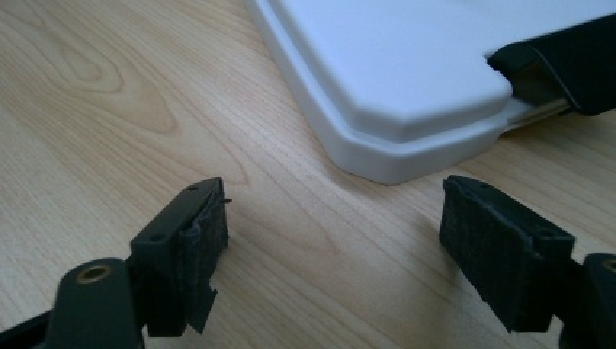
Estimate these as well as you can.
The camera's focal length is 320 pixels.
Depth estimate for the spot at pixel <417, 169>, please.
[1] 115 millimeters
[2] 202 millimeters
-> 1
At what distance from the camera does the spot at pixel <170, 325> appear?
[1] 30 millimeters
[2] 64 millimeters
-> 2
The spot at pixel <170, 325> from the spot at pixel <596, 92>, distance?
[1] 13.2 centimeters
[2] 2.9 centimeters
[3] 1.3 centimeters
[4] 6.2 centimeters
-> 1
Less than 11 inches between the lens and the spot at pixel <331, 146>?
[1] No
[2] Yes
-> 2
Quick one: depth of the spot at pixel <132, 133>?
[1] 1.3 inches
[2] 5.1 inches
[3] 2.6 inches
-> 2
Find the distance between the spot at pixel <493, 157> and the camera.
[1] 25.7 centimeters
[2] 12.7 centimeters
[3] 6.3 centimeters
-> 2
